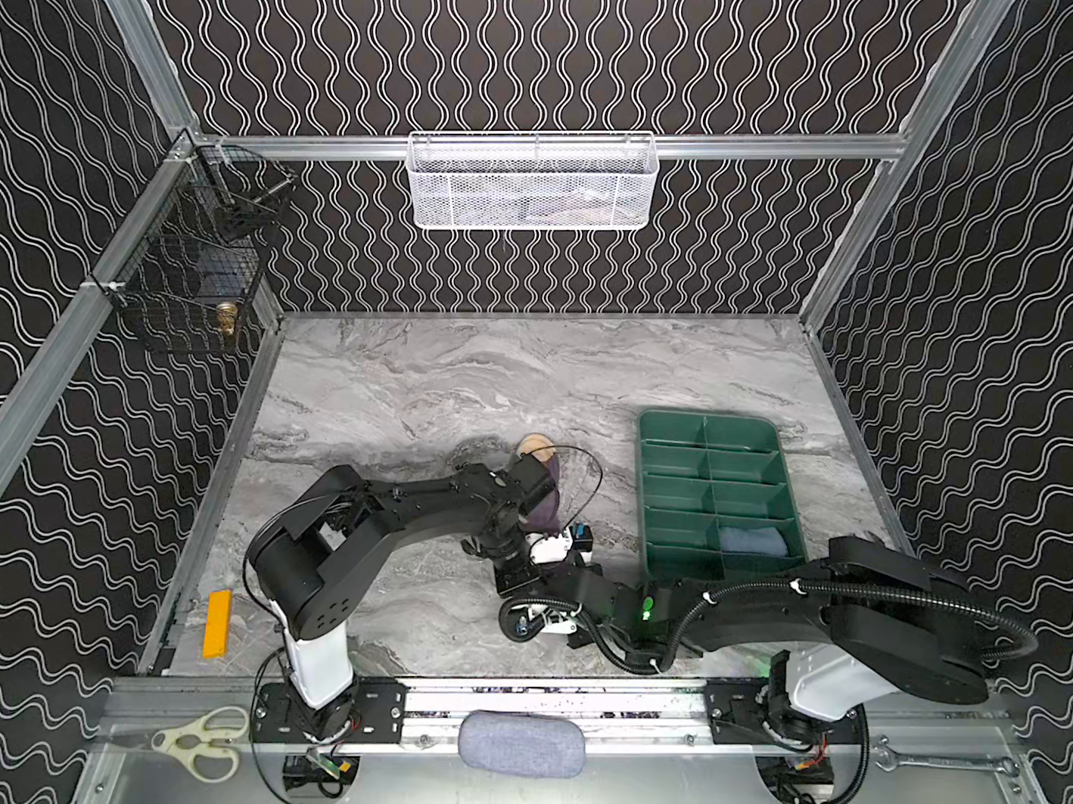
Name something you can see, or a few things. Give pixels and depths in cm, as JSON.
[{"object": "scissors cream handles", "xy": [206, 748], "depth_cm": 72.1}, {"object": "black wire basket", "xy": [189, 280], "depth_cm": 94.8}, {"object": "brass padlock", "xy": [227, 312], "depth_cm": 83.4}, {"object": "yellow block", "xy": [216, 634], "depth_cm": 82.1}, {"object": "aluminium frame profile", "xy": [176, 103], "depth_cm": 87.7}, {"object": "grey cloth pad", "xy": [514, 743], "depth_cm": 71.0}]
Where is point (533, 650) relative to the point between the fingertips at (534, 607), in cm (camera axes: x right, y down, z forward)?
-0.3, 4.9, -3.2
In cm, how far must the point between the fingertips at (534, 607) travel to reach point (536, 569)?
10.5
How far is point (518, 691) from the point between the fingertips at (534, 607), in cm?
11.3
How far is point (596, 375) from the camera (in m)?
1.135
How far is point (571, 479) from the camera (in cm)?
98.6
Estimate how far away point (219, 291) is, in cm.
86.2
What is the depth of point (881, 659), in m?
0.436
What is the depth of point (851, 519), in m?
0.941
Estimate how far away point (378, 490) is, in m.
0.535
